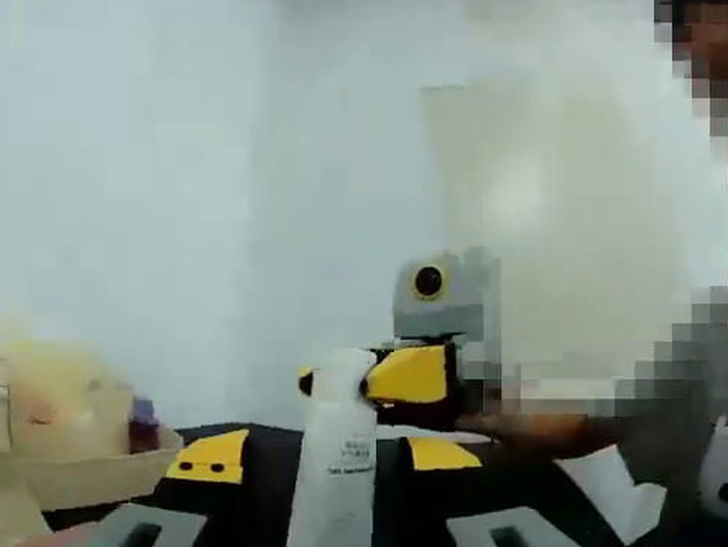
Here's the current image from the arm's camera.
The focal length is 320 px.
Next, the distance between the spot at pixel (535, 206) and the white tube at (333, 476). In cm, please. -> Approximately 69.1 centimeters
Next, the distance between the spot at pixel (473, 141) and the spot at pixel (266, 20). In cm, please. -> Approximately 87.4 centimeters
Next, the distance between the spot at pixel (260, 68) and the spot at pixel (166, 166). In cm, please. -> Approximately 55.7 centimeters
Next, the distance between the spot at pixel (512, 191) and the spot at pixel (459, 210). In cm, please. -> Approximately 13.5 centimeters
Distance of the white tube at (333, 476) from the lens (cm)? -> Approximately 9.6 centimeters
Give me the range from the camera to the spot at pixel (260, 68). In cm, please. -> Approximately 86.2 centimeters
